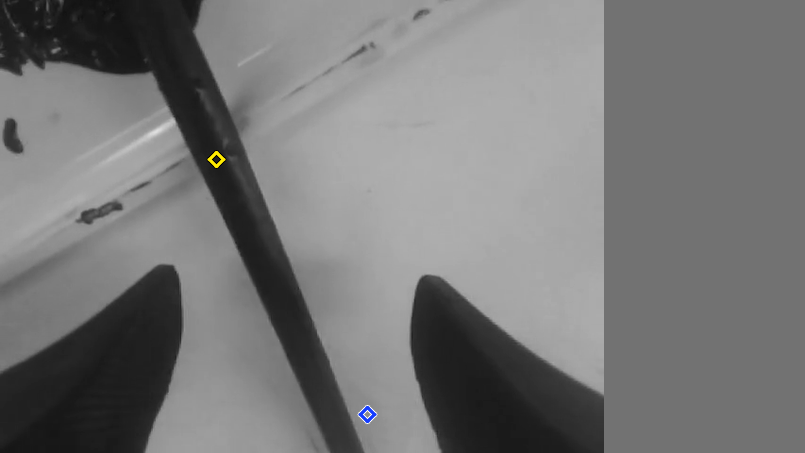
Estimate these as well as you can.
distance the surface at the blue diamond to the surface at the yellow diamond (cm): 11
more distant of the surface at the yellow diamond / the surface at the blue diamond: surface at the blue diamond
